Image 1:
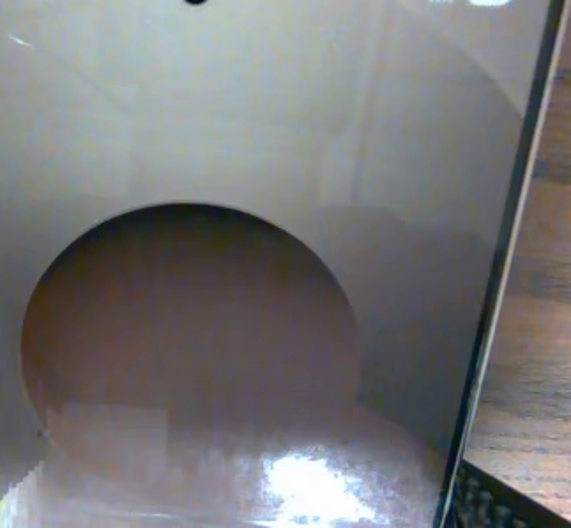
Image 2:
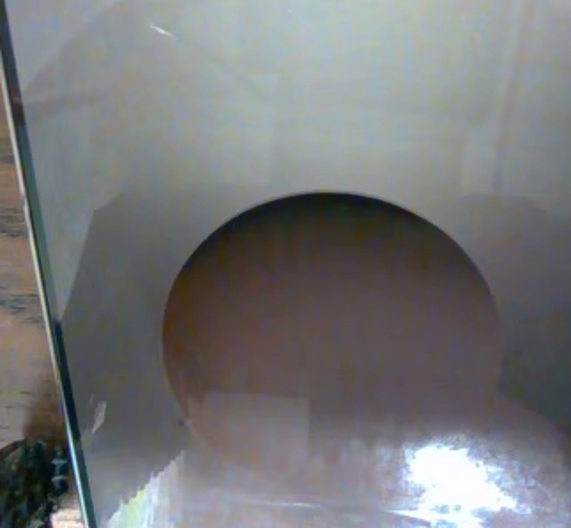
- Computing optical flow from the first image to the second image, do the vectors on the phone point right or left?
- right
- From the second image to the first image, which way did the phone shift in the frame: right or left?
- left
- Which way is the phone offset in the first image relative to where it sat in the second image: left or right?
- left
